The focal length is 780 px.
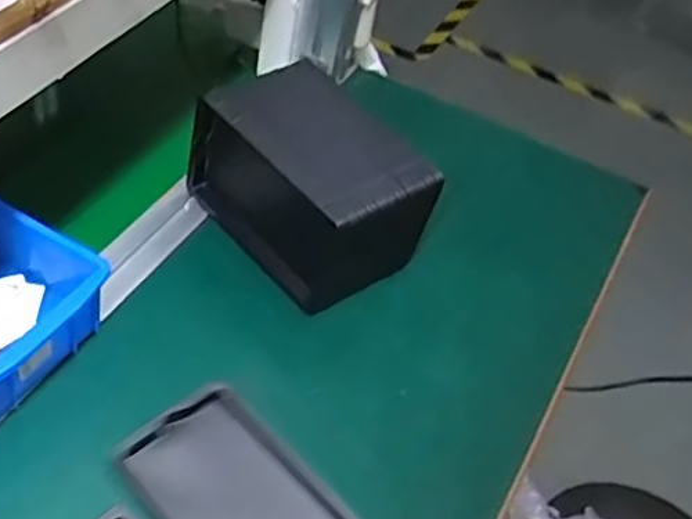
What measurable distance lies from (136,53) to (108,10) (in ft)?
1.330

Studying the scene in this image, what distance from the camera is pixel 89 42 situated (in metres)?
0.448

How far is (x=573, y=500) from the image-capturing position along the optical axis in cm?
132.7

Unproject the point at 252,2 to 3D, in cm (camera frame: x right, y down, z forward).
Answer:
(-9.2, -23.7, 75.1)

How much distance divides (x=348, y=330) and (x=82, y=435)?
0.706 feet

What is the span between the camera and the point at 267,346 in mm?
574

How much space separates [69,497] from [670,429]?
35.85 inches

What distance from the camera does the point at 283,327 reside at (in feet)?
1.910

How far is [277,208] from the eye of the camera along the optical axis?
57.2 cm

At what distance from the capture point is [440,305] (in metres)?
0.622

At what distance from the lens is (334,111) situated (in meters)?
0.593

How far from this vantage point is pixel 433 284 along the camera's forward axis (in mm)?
632

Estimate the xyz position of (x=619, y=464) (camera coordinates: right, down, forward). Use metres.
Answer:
(0.390, 0.307, 1.221)

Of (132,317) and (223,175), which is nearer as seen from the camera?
(132,317)

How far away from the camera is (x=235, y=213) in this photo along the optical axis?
0.623 m

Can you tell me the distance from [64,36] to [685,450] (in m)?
1.040

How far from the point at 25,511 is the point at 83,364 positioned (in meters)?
0.113

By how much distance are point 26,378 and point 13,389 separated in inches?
0.48

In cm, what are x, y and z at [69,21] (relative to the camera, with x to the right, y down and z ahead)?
(-15.5, -13.2, 42.9)
